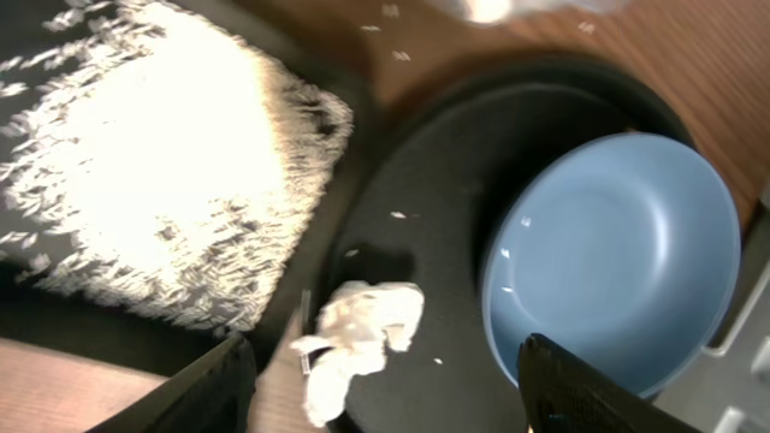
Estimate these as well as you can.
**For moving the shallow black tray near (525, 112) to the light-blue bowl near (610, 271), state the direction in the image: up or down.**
down

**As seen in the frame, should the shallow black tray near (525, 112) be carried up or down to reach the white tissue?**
down

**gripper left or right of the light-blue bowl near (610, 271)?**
left

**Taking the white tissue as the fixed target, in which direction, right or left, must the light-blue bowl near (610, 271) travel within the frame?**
left

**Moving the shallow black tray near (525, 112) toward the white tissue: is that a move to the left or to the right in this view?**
left

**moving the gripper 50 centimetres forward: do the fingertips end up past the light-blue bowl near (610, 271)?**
yes

